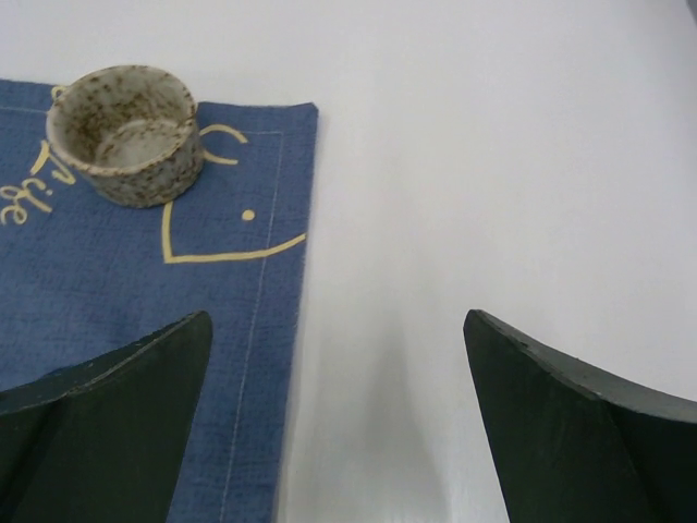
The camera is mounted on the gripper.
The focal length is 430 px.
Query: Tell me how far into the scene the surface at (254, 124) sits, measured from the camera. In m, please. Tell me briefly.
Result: The camera is 0.268 meters from the surface at (254, 124).
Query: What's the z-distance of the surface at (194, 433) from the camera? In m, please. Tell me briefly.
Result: The surface at (194, 433) sits about 0.188 meters away.
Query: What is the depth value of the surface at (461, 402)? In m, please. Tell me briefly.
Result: The surface at (461, 402) sits about 0.207 meters away.
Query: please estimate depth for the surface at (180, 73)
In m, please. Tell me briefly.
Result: It's about 0.287 meters away.
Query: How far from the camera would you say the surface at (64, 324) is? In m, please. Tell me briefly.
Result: The depth is 0.206 meters.
